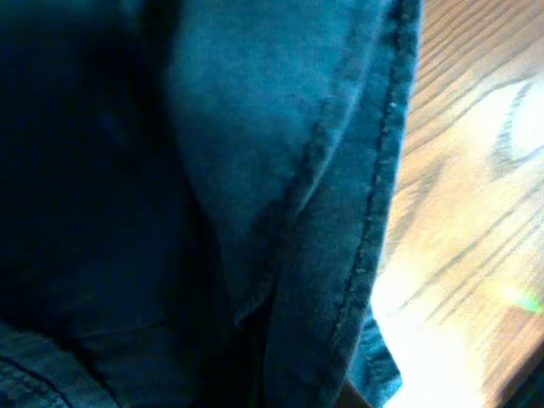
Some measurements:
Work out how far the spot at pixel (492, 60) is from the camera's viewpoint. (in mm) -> 208 mm.
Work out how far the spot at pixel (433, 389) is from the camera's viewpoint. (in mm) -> 238 mm.
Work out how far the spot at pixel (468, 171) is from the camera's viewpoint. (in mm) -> 216 mm.
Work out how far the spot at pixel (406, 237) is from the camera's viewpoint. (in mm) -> 205 mm.
